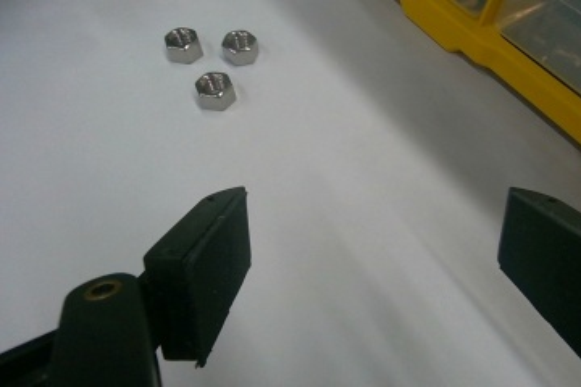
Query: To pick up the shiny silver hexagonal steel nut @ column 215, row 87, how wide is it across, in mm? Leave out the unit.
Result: 20
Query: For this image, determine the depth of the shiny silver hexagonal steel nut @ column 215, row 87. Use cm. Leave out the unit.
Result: 21.4
